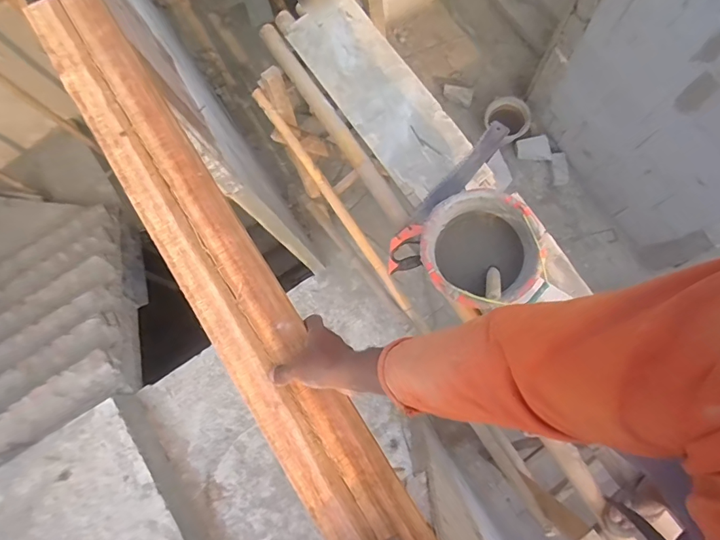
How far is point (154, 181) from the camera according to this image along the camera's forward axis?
0.652 m

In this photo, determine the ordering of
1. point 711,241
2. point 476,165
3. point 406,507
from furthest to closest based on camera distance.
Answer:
point 711,241 > point 476,165 > point 406,507

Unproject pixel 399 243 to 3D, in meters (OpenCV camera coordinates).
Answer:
(0.113, -0.073, 1.269)

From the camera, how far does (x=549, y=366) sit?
301mm

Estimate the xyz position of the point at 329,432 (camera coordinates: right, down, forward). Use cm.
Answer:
(-3.6, 20.0, 56.5)

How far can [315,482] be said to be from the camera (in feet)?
1.829

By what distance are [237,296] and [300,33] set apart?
1.134 meters

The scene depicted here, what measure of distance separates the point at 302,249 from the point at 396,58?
1.022 meters

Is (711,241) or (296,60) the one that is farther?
(711,241)

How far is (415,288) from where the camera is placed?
2.482 m

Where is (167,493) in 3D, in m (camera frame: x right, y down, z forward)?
(-1.014, 1.186, 2.493)

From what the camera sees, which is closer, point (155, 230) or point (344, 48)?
point (155, 230)

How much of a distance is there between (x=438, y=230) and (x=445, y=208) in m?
0.055

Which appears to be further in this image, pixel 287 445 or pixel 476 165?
pixel 476 165

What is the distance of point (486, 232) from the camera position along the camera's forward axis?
3.825 feet

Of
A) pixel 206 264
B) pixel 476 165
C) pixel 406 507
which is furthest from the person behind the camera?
pixel 476 165

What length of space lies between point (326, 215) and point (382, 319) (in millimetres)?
736

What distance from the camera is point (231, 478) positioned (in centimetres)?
257.7

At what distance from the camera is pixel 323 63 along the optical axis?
4.623 feet

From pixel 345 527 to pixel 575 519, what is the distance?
1000 mm

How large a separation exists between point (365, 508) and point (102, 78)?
0.694m

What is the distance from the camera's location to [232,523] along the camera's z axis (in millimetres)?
2517

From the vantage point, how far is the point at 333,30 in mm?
1441
